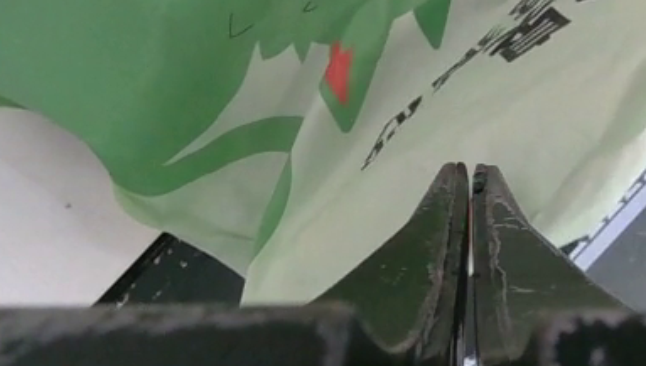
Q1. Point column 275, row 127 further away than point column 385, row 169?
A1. yes

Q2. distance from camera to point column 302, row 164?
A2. 239 mm

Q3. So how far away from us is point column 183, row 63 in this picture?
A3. 238 mm

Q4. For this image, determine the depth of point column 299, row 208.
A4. 237 mm

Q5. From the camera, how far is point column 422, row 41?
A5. 229 mm

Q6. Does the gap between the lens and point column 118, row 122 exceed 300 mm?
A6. no

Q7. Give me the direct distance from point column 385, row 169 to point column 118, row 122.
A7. 92 mm

